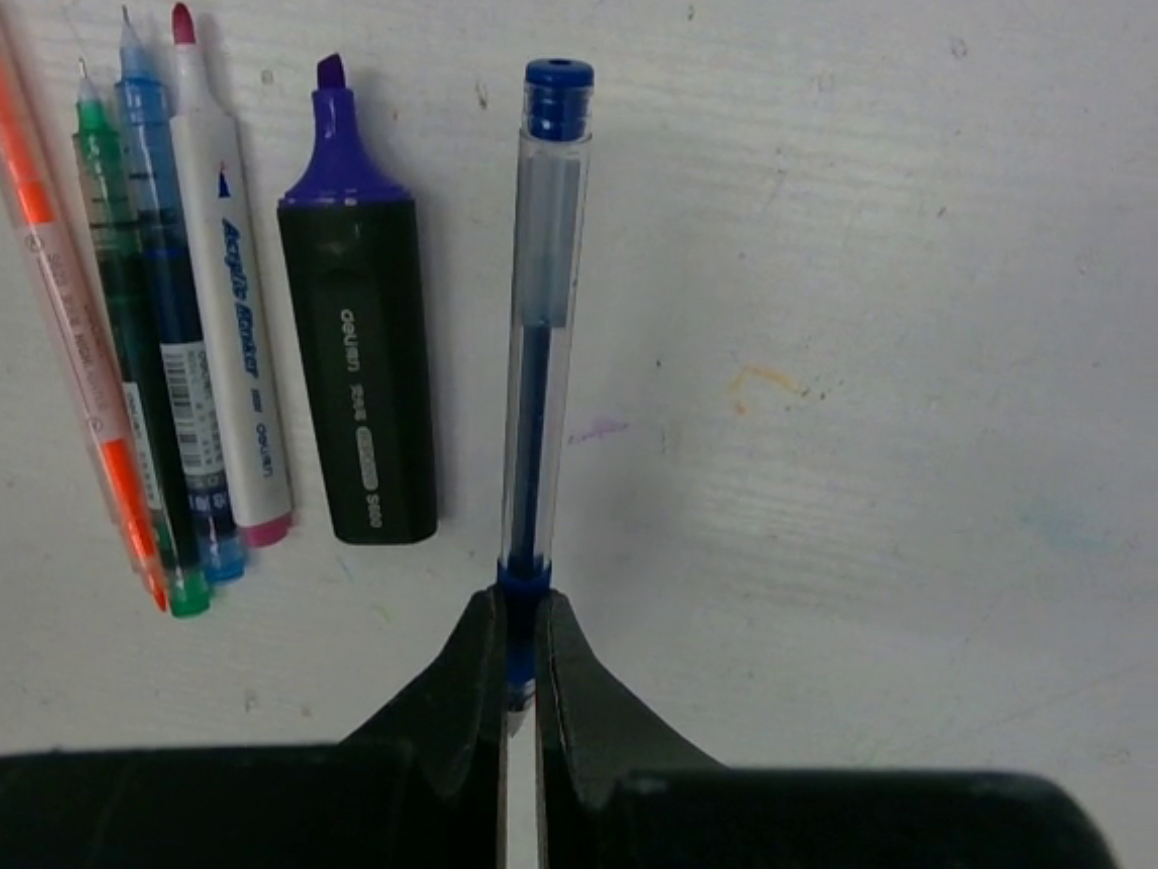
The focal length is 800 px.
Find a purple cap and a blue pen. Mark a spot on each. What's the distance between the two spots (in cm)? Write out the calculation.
Purple cap: pixel (342, 176), depth ≈ 14.8 cm
Blue pen: pixel (140, 95), depth ≈ 15.3 cm
Gap across the image ≈ 4.5 cm
Depth gap = 15.3 - 14.8 = 0.5 cm
Distance = √(gap across the image² + depth gap²) = √(4.5² + 0.5²) = 4.5 cm
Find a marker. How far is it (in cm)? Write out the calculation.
Pixel: (213, 182)
Edges: (185, 7), (268, 545)
Size in the image = √((268 - 185)² + (545 - 7)²) = 544 px
Actual size ≈ 11.0 cm
Depth = focal length × actual size / size in the image = 800 × 11.0 / 544 = 16.2 cm
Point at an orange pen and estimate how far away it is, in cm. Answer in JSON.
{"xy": [11, 136], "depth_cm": 15.9}
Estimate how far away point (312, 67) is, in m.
0.16
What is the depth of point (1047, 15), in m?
0.14
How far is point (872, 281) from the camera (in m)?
0.16
